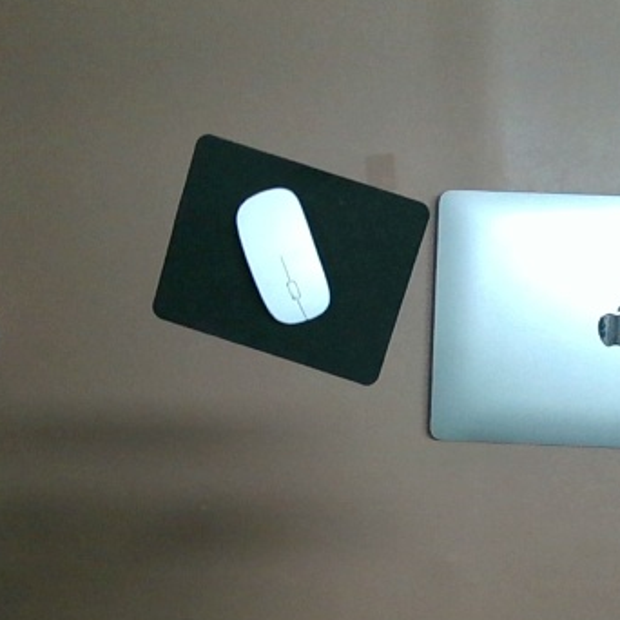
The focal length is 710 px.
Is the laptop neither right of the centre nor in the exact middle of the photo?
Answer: No.
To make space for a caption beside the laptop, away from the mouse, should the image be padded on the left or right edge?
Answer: Right.
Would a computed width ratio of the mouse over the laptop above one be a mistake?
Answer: Yes.
